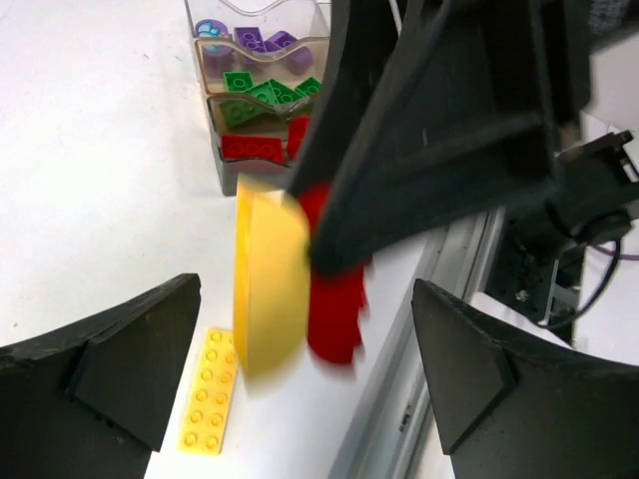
Would you say the red block at 238,147 or the yellow lego at 207,413 is farther from the gripper's fingertips?
(A) the red block
(B) the yellow lego
Answer: A
relative to the camera, is the yellow lego at 207,413 farther or closer than the yellow block at 272,294?
(A) closer
(B) farther
Answer: B
For reaching the yellow block at 272,294, does the red block at 238,147 go up or down in the picture?
(A) down
(B) up
Answer: A
